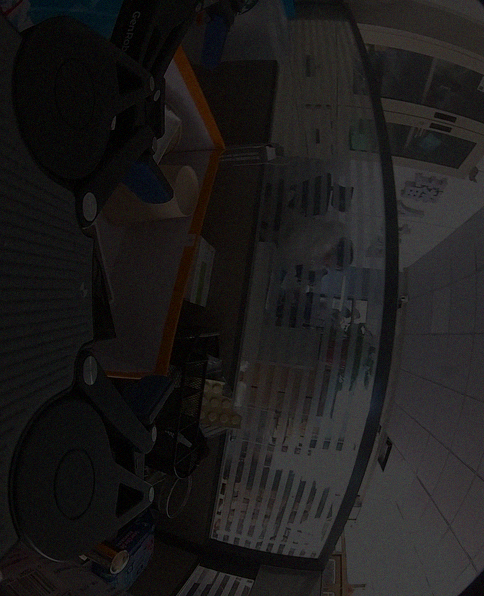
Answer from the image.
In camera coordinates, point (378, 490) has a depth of 125.3 inches.
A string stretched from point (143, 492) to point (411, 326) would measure 181.2 inches.
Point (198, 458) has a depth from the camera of 13.1 inches.
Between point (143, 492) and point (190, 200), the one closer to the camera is point (143, 492).
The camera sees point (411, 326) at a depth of 146.1 inches.
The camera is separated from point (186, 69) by 8.4 inches.
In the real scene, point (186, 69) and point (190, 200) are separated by 5.7 inches, point to point.
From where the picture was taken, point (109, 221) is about 11.0 inches away.
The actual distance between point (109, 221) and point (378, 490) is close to 200.6 inches.
